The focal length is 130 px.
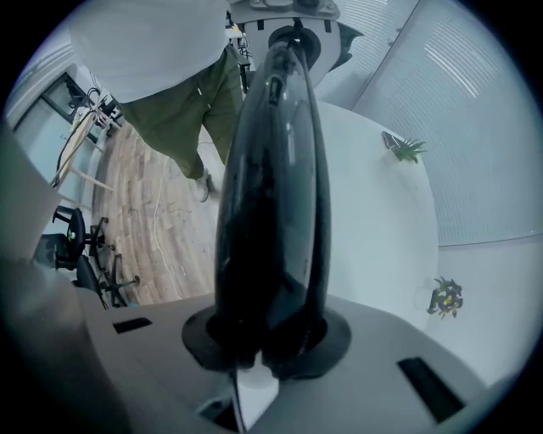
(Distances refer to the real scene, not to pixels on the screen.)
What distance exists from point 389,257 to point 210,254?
3.486ft

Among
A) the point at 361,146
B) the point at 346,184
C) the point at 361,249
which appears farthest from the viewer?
the point at 361,146

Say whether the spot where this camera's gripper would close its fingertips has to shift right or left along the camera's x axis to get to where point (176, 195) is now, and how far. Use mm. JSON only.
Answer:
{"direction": "left", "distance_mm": 870}

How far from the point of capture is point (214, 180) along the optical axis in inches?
41.58

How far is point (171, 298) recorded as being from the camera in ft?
2.813

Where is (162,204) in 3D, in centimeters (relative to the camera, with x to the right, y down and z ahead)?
(-103.5, -16.6, 99.8)

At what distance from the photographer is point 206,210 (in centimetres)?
100.9

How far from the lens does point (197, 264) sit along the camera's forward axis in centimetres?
93.0

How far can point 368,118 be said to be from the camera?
32.5 centimetres

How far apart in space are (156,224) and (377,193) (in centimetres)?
151.9

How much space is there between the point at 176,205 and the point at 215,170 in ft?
1.570

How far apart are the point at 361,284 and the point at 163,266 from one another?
4.473 feet

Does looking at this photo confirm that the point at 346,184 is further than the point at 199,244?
No

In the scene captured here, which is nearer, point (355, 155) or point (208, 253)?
point (355, 155)

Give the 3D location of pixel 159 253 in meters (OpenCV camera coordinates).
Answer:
(-1.015, 0.288, 0.922)

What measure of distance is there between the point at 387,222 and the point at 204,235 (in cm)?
110.5

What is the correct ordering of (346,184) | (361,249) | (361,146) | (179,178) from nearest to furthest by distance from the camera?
1. (361,249)
2. (346,184)
3. (361,146)
4. (179,178)

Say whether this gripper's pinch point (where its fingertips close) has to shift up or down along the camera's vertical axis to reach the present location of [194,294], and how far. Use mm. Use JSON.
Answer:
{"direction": "down", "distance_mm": 547}

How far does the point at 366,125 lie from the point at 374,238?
380mm

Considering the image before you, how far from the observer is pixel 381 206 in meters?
0.262

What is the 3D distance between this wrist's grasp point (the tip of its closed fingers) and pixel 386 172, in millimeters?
430

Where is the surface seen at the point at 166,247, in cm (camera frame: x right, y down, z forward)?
(-92.5, 22.2, 93.8)

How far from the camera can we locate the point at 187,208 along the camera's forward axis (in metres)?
1.004

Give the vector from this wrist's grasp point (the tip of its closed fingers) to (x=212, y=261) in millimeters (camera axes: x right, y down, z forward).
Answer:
(-461, 261, 837)

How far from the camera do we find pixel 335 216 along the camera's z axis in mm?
249

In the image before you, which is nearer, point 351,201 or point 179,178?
point 351,201

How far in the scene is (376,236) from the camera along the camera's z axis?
0.813 ft
